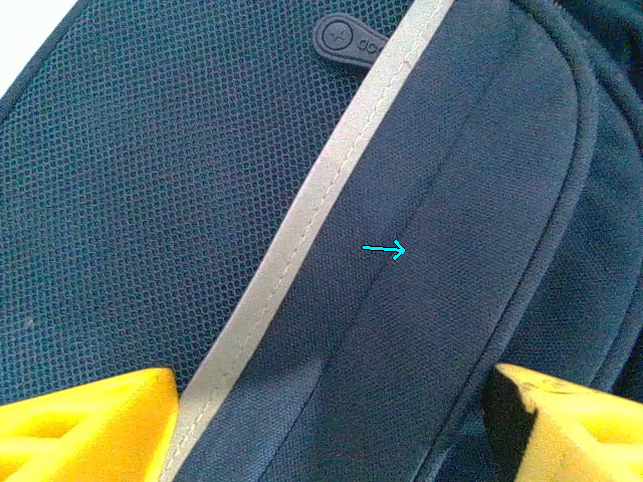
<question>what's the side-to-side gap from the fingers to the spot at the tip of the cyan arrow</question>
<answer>Right by 1.9 cm</answer>
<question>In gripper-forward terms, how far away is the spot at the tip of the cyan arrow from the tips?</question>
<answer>1.5 cm</answer>
